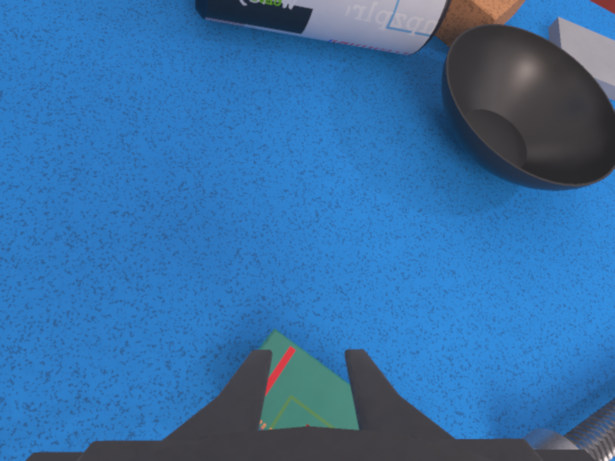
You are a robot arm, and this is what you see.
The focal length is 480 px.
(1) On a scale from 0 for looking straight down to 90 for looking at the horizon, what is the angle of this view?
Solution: About 30 degrees
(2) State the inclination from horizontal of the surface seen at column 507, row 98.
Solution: About 41 degrees
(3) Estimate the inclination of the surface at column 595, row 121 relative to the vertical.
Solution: About 27 degrees
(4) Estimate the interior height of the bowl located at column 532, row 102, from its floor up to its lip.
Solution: About 3.5 cm
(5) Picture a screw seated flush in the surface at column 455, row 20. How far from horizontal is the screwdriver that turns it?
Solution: About 0 degrees
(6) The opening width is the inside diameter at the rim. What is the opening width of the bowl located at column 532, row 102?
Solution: About 10.0 cm
